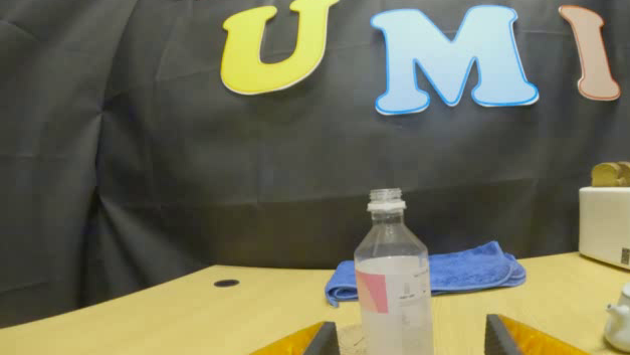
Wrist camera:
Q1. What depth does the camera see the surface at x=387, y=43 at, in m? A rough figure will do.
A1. It's roughly 0.68 meters from the lens.

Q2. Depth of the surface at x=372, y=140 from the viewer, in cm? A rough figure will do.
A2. 68 centimeters from the camera.

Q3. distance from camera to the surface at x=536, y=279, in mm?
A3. Somewhere near 446 millimeters.

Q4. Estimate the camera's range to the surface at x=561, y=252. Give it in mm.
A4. 554 millimeters or so.

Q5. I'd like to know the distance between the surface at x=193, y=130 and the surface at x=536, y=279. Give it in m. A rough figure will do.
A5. Close to 0.90 meters.

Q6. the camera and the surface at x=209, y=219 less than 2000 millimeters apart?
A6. Yep.

